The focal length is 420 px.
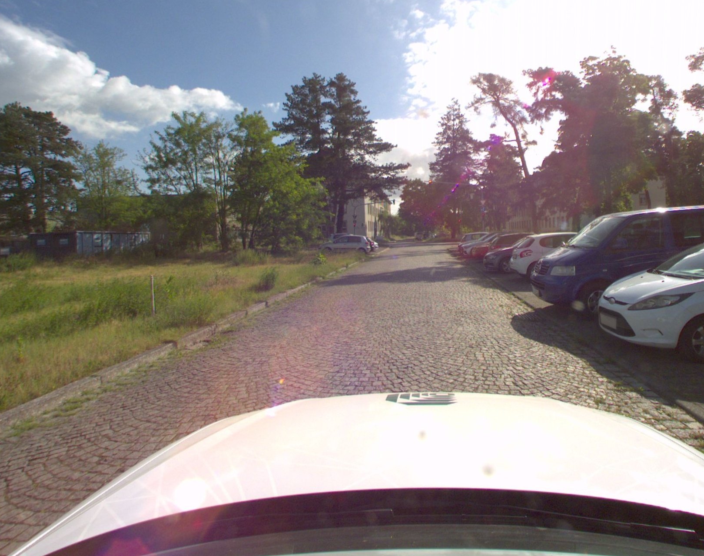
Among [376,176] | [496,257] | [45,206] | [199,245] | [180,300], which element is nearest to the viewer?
[180,300]

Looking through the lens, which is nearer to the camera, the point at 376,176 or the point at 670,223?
the point at 670,223

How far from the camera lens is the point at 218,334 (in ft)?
24.9

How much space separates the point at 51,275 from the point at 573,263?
1931 cm

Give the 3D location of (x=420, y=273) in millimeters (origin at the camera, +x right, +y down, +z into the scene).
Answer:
(2662, -177, 15748)

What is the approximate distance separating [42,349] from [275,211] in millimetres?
22029

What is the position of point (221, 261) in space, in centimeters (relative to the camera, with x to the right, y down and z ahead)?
(-693, -98, 2459)

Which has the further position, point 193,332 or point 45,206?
point 45,206

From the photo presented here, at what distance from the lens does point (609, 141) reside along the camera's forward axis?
2902 cm

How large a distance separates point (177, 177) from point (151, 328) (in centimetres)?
2398

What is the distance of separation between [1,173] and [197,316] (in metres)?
61.0

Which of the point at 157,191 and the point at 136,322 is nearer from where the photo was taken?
the point at 136,322

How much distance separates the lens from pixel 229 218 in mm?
34263

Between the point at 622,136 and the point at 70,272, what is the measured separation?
1365 inches

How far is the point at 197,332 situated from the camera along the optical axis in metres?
7.52

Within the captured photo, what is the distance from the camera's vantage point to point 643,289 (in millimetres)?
5027

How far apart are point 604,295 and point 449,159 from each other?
69.2m

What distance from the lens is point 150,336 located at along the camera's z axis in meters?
7.04

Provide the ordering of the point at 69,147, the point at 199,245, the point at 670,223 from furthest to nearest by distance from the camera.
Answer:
the point at 69,147
the point at 199,245
the point at 670,223

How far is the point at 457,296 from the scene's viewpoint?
9942mm

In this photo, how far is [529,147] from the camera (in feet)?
146

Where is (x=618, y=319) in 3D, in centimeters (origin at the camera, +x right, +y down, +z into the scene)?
(343, 54, 506)

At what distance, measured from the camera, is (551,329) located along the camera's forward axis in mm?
6751
